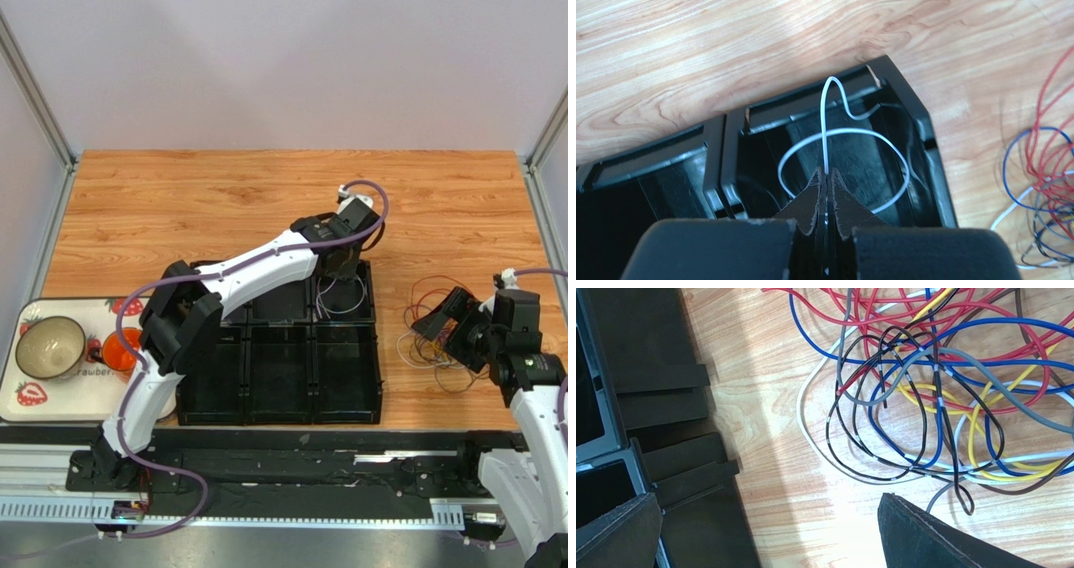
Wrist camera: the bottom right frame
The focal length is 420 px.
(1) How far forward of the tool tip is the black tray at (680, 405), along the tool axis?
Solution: ~10.3 centimeters.
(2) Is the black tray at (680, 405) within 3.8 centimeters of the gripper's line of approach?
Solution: No.
